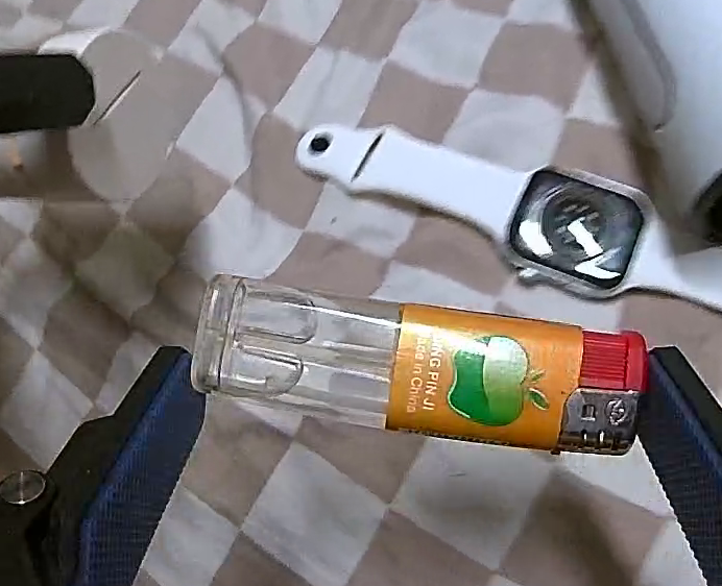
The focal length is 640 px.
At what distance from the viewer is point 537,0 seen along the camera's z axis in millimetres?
239

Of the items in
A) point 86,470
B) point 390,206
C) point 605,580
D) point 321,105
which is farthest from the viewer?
point 321,105

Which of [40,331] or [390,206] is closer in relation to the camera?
[390,206]

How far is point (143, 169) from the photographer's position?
0.570ft

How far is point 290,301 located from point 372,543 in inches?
4.50

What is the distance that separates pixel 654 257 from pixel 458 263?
0.07 metres

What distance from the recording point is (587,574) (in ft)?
0.57

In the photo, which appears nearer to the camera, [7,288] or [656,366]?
[656,366]

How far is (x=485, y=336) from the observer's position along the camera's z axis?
0.11 m

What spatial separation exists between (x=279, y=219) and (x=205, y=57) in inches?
3.82

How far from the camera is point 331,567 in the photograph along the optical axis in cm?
19.9

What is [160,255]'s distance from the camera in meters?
0.25

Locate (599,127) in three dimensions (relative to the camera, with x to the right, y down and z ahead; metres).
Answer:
(0.086, -0.058, 0.214)

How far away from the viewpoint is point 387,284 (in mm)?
221

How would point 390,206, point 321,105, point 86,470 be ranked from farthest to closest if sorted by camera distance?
1. point 321,105
2. point 390,206
3. point 86,470

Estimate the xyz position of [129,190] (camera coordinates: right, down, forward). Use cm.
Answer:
(-6.5, -2.7, 17.1)

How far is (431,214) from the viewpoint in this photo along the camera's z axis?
22.2 centimetres

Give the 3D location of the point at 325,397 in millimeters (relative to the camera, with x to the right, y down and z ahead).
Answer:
(-7, 19, 114)

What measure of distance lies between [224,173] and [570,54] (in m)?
0.15

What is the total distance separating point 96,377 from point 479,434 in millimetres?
181

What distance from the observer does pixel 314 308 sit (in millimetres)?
117

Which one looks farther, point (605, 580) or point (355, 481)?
point (355, 481)

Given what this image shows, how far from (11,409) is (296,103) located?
18.0 cm
